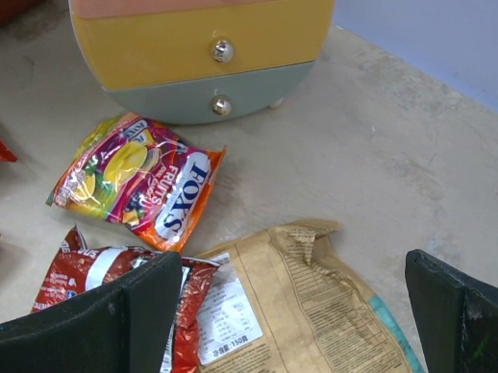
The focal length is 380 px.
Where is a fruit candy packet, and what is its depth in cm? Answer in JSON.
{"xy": [134, 176], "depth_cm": 38.4}
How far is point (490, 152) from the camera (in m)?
0.532
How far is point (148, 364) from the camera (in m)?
0.116
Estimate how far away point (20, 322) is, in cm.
8.1
